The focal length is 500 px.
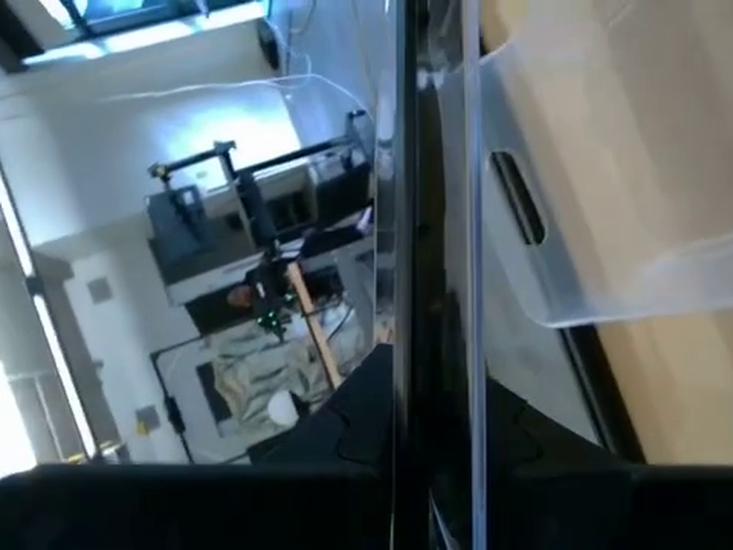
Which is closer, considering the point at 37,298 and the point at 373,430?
the point at 373,430

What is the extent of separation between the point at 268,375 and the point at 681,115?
3.184m

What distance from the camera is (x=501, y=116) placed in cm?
35.7

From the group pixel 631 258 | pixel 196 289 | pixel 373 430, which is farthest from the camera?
pixel 196 289

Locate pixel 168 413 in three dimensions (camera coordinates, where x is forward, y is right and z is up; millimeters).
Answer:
(3178, -1282, -895)

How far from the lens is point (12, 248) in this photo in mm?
2904

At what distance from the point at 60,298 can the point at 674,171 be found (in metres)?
3.479

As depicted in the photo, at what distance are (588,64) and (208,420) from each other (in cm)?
326.9

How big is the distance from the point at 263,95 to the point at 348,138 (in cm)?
80.1

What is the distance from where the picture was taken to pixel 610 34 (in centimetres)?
25.1

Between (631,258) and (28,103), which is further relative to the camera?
(28,103)

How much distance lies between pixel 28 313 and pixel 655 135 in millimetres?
3461

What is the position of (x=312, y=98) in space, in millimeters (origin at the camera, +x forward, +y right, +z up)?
(3206, -352, 1141)

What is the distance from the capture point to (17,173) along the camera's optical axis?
293.1 centimetres

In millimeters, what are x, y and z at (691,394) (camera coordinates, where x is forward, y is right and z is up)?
(284, 188, -70)

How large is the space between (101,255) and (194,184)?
89.5cm

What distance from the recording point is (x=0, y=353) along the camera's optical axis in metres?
2.888

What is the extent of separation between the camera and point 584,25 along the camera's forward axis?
263mm

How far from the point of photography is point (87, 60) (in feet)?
9.925

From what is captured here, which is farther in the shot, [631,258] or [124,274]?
[124,274]

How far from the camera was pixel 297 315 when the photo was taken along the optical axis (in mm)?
3082

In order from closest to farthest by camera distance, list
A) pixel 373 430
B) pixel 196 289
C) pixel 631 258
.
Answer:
pixel 373 430 → pixel 631 258 → pixel 196 289

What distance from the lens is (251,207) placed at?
268.6 centimetres
